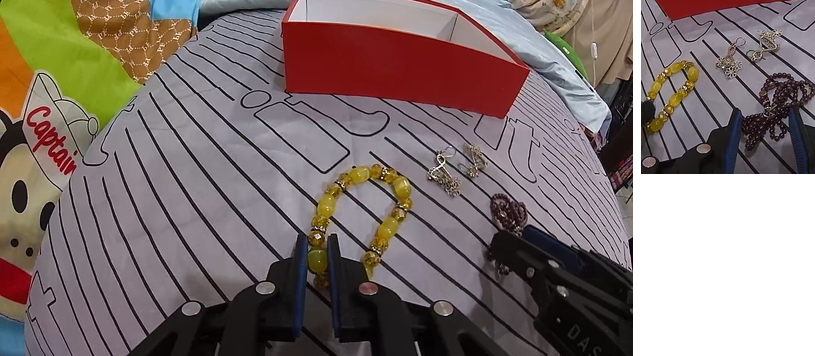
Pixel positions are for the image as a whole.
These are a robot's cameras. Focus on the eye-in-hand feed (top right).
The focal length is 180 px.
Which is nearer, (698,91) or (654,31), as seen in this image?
(698,91)

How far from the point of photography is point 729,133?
0.097 metres

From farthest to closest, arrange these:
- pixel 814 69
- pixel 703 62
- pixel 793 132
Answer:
pixel 703 62, pixel 814 69, pixel 793 132

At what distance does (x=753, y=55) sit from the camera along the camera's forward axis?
0.159 metres

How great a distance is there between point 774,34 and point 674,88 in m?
0.114

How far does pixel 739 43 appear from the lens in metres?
0.175

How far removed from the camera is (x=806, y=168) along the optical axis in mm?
68

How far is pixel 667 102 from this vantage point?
18.2 centimetres

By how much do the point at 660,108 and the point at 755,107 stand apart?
10.1 cm

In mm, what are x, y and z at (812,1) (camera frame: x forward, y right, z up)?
(162, 86, 88)

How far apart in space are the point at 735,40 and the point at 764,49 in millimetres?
36

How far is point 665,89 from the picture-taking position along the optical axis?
0.191m

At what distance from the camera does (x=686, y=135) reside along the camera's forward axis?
0.154 meters

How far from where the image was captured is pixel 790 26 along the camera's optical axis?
0.159 m

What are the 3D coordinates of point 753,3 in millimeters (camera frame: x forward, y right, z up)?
(194, 26, 95)

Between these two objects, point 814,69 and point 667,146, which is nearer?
point 814,69

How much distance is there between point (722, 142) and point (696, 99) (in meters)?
0.083

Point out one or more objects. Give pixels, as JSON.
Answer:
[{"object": "dark purple bead necklace", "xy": [779, 102]}]
